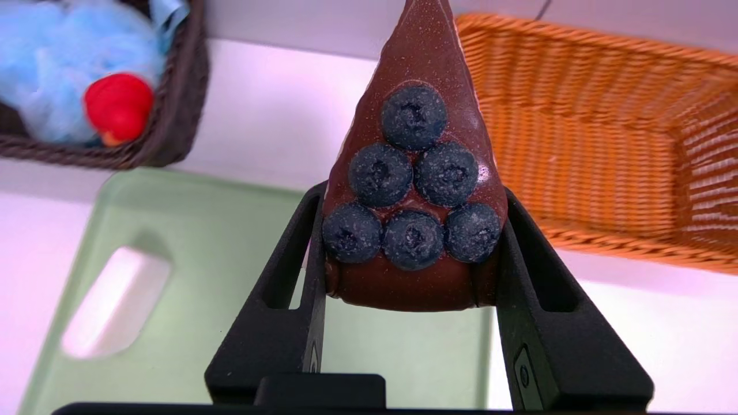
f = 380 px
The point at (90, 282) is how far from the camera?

0.342 m

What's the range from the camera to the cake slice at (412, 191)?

0.103 m

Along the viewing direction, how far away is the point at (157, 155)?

0.321 m

